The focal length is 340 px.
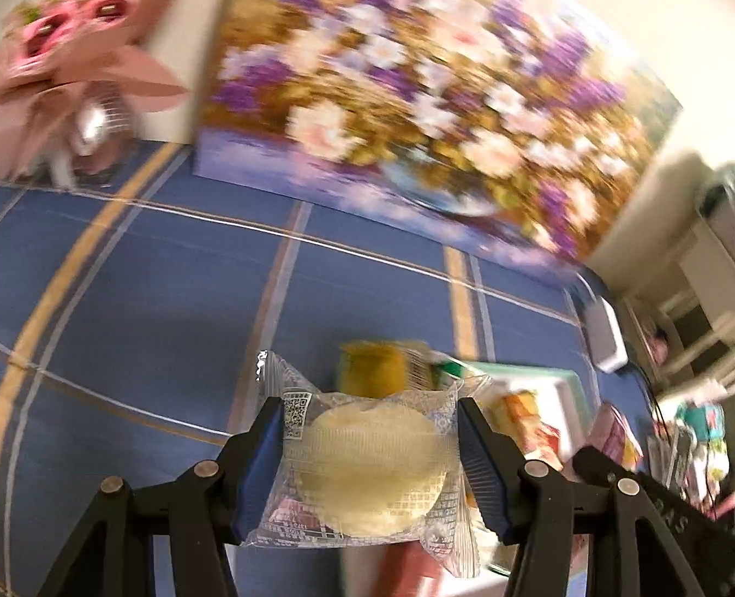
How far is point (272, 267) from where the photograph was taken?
0.333m

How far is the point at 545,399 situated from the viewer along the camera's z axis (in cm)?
34.2

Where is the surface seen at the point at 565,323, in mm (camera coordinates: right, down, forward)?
(304, 34, 451)

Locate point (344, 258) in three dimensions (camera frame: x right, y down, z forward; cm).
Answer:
(-2.6, -4.4, 37.3)

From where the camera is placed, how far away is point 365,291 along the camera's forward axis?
0.355 metres

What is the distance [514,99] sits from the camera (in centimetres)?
31.7

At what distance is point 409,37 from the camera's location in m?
0.280

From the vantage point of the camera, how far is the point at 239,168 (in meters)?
0.381

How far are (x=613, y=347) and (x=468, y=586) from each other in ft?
1.269

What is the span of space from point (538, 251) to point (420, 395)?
427 millimetres

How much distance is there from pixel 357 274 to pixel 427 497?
11.24 inches

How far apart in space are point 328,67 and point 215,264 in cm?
24.7

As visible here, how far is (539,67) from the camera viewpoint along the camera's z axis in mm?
285

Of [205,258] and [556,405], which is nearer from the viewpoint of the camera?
[205,258]

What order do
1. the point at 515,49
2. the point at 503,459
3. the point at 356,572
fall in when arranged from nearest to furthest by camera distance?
the point at 503,459 → the point at 356,572 → the point at 515,49

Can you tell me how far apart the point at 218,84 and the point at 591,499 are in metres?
0.455

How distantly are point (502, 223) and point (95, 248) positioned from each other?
50.4 centimetres

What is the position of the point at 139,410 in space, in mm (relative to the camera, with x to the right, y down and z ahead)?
(-178, 84, 206)

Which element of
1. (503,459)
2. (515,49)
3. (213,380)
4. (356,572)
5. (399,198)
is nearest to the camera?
(503,459)

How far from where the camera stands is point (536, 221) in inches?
16.62

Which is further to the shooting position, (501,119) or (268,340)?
(501,119)

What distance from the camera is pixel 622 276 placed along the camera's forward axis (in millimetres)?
596

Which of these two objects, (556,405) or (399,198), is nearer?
(556,405)
